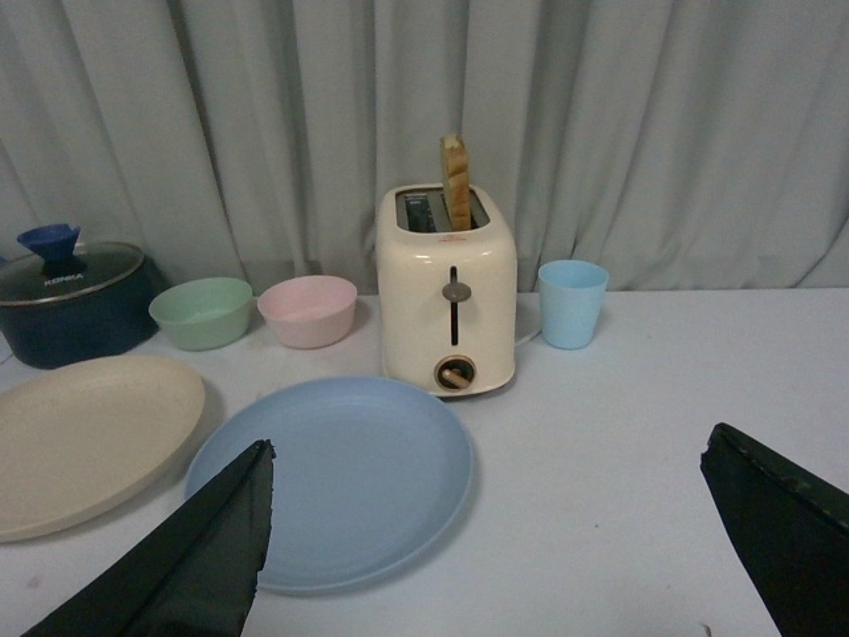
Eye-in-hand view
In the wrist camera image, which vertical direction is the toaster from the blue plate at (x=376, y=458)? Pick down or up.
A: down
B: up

B

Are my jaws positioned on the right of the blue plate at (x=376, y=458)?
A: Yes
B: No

A

